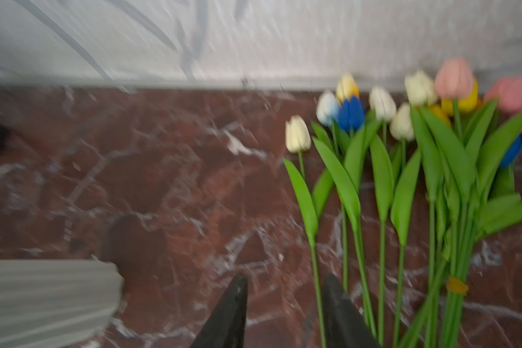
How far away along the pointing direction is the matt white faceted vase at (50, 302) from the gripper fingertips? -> 66 millimeters
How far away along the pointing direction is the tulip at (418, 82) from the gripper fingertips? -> 223 millimeters
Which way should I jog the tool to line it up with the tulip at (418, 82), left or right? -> right
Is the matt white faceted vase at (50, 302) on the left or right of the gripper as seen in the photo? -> left
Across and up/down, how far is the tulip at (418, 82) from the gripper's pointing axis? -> right by 177 millimeters / up by 47 millimeters
